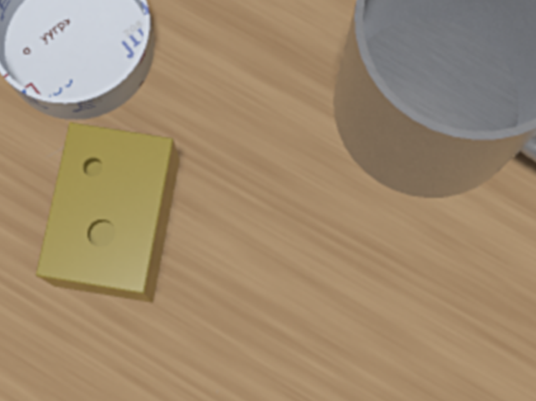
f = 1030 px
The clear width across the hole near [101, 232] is 1.1 centimeters.
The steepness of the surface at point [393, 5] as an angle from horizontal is 90°.
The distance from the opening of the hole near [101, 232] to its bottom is 0.7 centimeters.
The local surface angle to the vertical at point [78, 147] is 90°.
